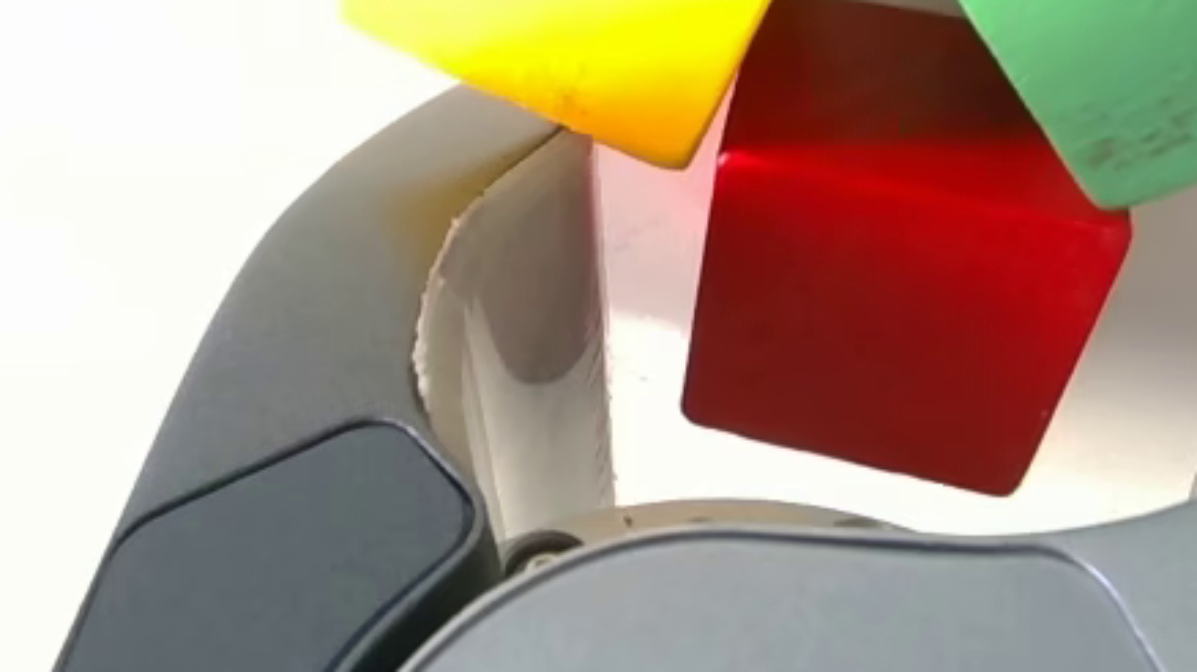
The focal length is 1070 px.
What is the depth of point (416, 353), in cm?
7.8
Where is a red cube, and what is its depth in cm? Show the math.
Position in the image: (911, 266)
Opposite edges: (715, 196), (1109, 288)
Apparent size = √((1109 - 715)² + (288 - 196)²) = 405 px
Actual size ≈ 3.9 cm
Depth = focal length × actual size / apparent size = 1070 × 3.9 / 405 = 10.3 cm
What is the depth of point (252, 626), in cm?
6.2
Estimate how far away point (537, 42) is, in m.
0.104
